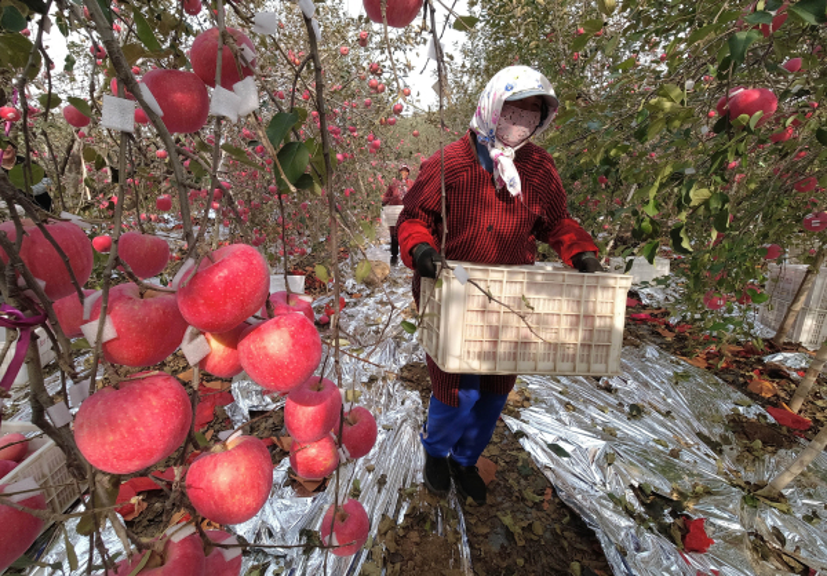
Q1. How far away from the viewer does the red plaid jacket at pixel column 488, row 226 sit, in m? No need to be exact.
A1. 1.54

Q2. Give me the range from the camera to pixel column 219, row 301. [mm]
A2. 639

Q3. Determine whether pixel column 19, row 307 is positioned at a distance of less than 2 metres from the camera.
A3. Yes

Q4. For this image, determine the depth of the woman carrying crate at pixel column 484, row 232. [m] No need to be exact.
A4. 1.54

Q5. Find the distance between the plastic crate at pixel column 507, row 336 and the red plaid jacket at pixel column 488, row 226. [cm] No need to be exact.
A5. 38

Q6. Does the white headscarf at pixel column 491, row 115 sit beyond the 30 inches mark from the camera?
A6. Yes

